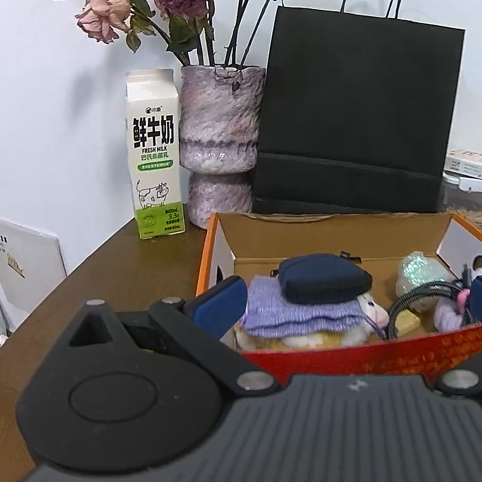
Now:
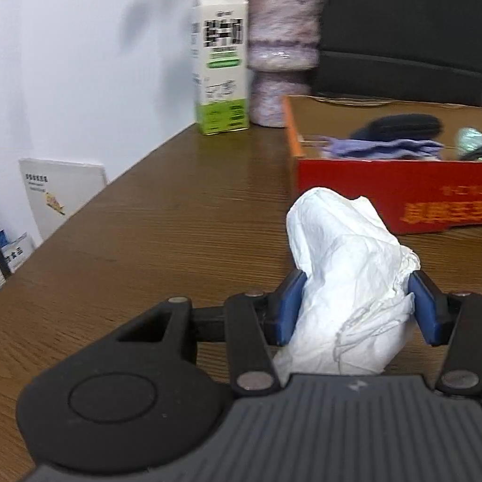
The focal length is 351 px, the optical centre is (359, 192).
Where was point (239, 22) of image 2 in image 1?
[170, 118]
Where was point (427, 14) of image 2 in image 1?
[377, 109]
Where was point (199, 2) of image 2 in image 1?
[128, 94]
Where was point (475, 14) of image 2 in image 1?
[432, 108]
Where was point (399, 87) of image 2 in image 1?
[344, 194]
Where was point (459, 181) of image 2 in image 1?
[384, 358]
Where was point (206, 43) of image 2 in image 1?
[135, 143]
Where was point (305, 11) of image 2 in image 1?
[240, 107]
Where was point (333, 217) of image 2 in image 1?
hidden
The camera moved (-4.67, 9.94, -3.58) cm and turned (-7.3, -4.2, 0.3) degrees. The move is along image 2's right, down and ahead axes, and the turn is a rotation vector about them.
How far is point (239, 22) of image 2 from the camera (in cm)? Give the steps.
Same point in image 1: (170, 118)
Lens distortion: too large to triangulate
Depth: about 44.7 cm
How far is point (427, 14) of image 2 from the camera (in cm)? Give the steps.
Same point in image 1: (377, 109)
Lens distortion: too large to triangulate
Depth: about 46.3 cm
